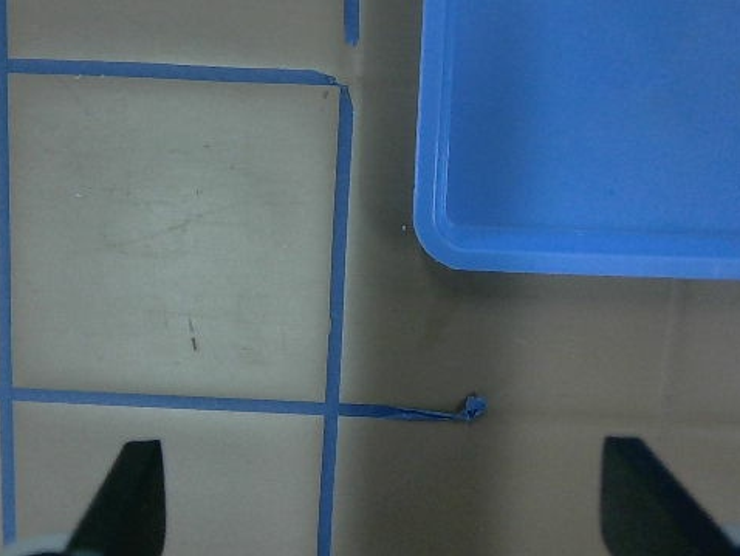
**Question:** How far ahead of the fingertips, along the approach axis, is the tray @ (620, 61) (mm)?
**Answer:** 347

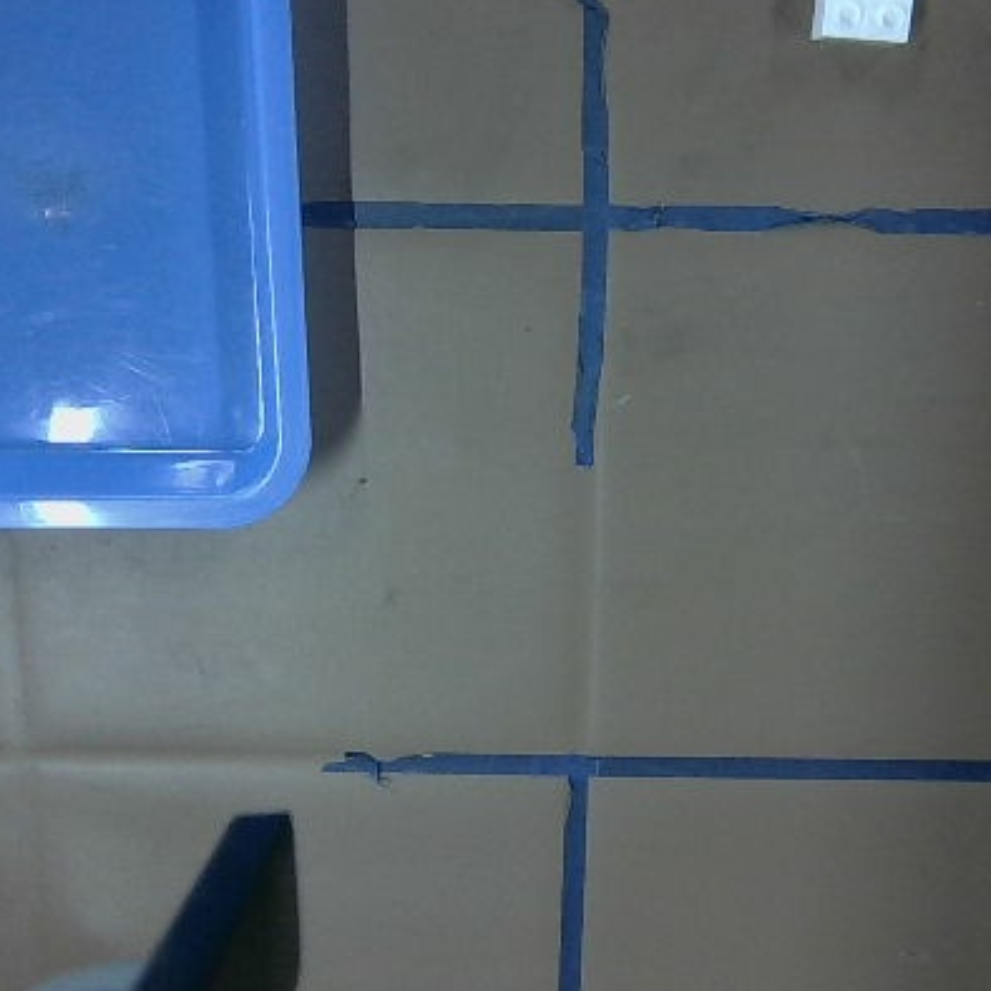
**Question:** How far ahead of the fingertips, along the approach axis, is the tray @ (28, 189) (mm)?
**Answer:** 315

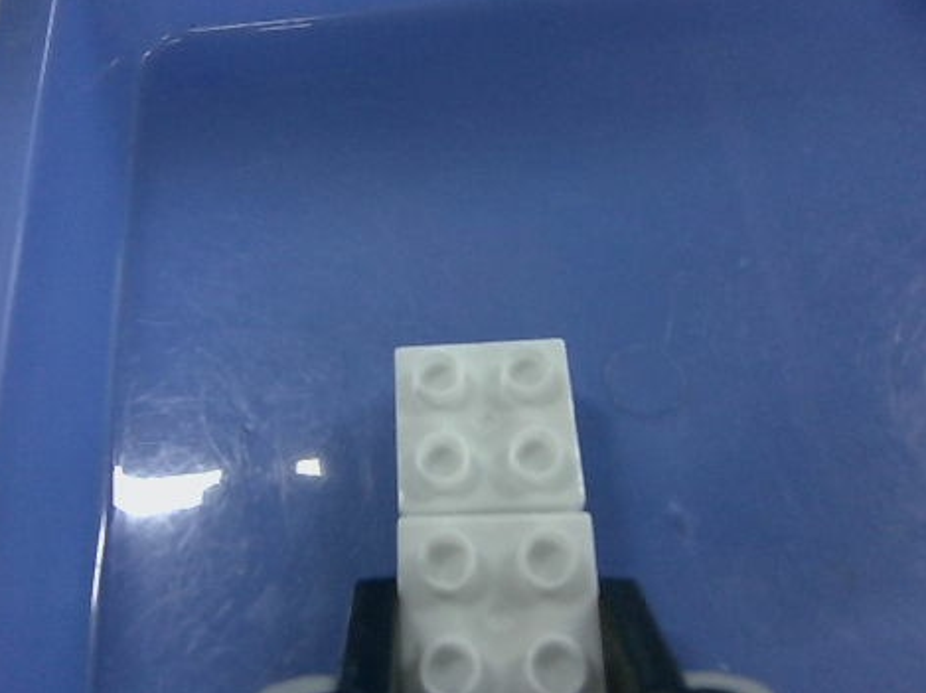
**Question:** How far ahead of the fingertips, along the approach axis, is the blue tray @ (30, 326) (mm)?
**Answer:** 22

